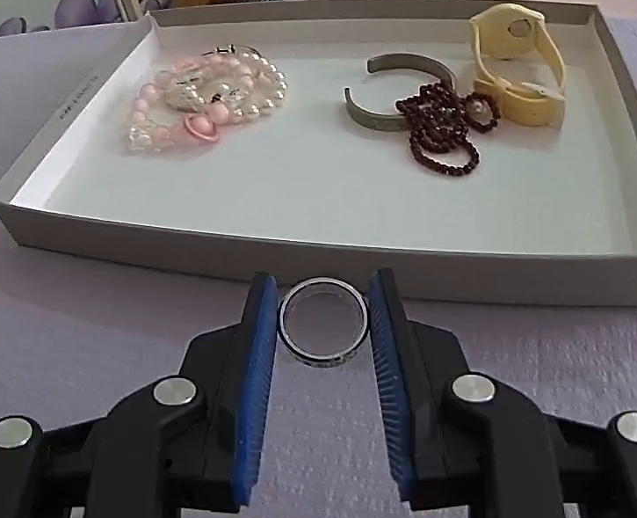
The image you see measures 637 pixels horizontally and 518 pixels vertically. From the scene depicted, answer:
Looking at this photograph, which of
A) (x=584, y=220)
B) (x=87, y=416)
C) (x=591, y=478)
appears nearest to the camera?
(x=591, y=478)

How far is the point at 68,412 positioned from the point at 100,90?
21.8cm

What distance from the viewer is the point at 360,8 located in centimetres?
33.2

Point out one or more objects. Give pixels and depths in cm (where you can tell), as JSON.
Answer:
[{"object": "shallow grey tray", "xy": [326, 262], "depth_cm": 20.8}, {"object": "grey metal cuff", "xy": [387, 99], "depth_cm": 30.4}, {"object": "silver ring", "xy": [326, 319]}]

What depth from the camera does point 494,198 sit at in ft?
0.807

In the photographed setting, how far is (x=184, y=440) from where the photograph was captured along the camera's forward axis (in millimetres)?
78

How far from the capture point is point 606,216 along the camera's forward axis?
0.744 feet

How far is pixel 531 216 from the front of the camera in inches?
9.26

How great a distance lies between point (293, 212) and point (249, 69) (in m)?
0.118

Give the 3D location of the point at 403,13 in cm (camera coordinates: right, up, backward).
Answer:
(5.7, 15.9, -32.6)

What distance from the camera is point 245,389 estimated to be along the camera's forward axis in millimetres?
87

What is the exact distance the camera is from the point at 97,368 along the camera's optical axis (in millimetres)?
221

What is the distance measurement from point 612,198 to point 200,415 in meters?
0.224

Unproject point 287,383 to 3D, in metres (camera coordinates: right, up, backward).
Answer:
(-0.012, -0.049, -0.207)

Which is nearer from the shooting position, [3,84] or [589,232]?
[589,232]

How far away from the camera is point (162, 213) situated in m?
0.276

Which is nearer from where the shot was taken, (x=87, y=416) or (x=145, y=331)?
(x=87, y=416)
